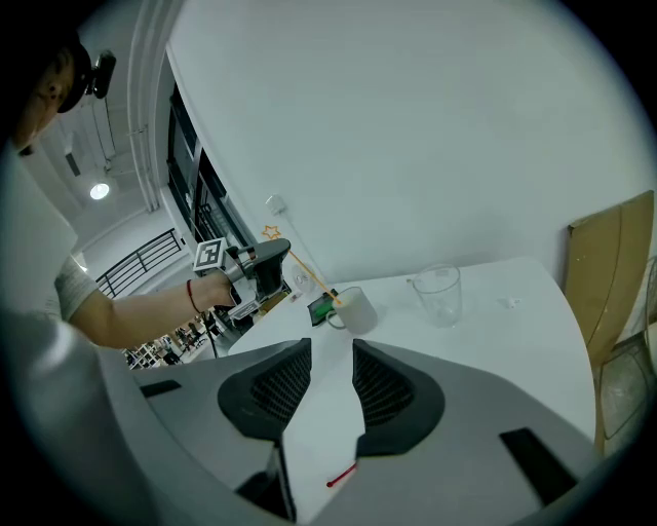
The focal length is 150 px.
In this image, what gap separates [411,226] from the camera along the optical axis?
49.3 centimetres

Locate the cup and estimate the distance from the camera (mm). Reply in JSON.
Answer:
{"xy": [356, 308], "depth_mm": 345}

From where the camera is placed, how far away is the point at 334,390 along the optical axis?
0.828ft

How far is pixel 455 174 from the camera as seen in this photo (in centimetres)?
33.8

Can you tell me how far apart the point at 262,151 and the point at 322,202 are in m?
0.431

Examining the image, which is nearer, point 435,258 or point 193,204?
point 435,258

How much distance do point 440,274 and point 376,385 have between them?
0.270m

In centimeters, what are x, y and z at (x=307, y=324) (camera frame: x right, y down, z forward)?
(-8.6, 22.8, 55.2)

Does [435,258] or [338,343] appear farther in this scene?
[435,258]

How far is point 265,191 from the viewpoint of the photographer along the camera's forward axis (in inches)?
30.59

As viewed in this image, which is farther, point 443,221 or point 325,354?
point 443,221

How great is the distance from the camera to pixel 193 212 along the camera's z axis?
2311mm

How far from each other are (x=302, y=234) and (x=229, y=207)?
156.8 centimetres

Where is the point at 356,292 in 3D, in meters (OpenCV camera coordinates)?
(0.063, 0.072, 0.371)

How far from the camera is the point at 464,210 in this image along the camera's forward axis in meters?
0.371

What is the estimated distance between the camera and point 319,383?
285 millimetres

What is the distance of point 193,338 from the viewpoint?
4.507 m

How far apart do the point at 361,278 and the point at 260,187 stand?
29.20 inches
